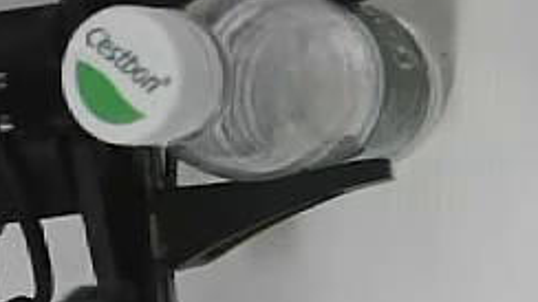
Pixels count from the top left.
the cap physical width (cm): 3.6
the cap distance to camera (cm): 24.3
